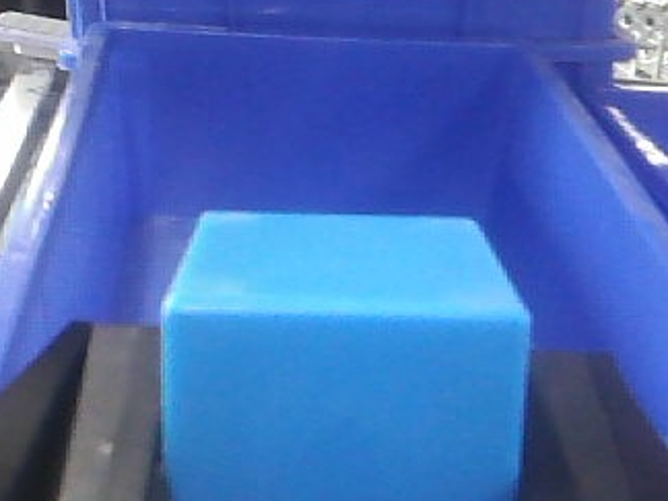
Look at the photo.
**From the camera, how far is the surface at (516, 256), in mm? No need to be exact. Don't use digits.**
Seven hundred sixty-two millimetres.

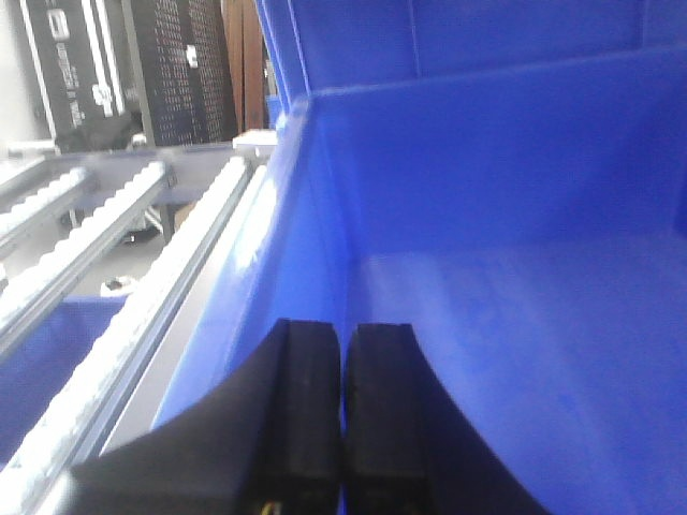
**From the camera, how far is the surface at (149, 281), in mm? No need to be exact. Don't use digits.**
Five hundred seventy-four millimetres.

